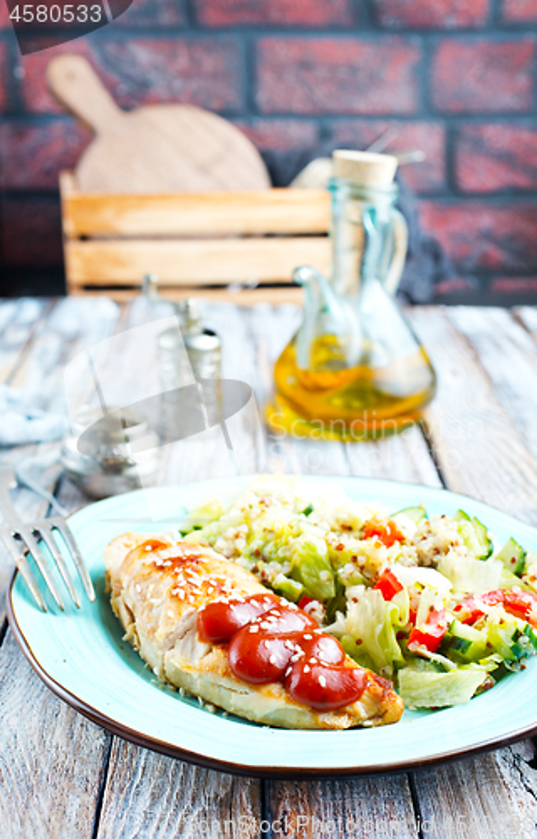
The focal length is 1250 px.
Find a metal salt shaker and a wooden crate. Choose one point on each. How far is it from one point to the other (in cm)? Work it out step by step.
Metal salt shaker: pixel (188, 364), depth: about 94.7 cm
Wooden crate: pixel (192, 242), depth: about 130.1 cm
Gap in the image plane: about 14.4 cm
Depth gap = 130.1 - 94.7 = 35.4 cm
Distance = sqrt(gap in the image plane^2 + depth gap^2) = sqrt(14.4^2 + 35.4^2) = 38.2 cm
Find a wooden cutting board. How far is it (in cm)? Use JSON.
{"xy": [153, 141], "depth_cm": 134.6}
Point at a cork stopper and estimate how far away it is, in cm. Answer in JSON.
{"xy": [364, 166], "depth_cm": 87.4}
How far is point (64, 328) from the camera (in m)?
1.19
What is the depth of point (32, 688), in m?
0.66
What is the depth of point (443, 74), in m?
1.59
